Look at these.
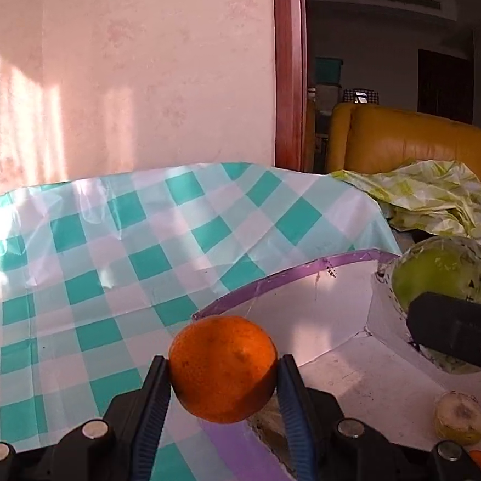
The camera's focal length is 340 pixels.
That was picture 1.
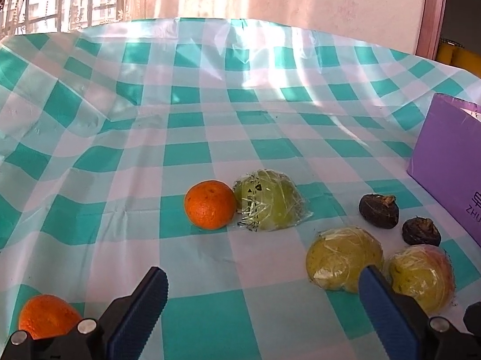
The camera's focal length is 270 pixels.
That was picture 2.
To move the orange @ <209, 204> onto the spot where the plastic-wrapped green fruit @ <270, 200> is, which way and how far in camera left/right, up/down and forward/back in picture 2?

47 mm to the right / 3 mm up / 13 mm forward

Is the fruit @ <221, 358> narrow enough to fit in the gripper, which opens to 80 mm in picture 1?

yes

